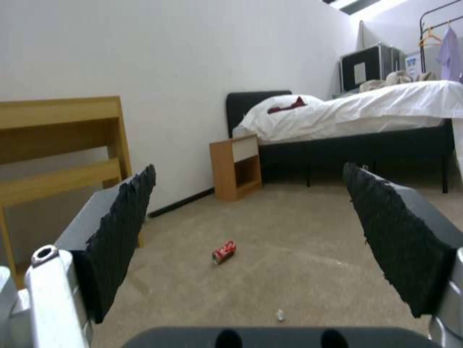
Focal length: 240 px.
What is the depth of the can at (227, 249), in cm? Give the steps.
Actual span ≈ 14.9 cm
Edges: (213, 260), (235, 244)
Span in the image = √((235 − 213)² + (260 − 244)²) = 27 px
Distance from the camera = focal length × actual span ÷ span in the image = 240 × 14.9 ÷ 27 = 132.4 cm
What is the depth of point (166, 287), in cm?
113.7
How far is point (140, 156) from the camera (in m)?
2.196
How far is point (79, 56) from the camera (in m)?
1.868
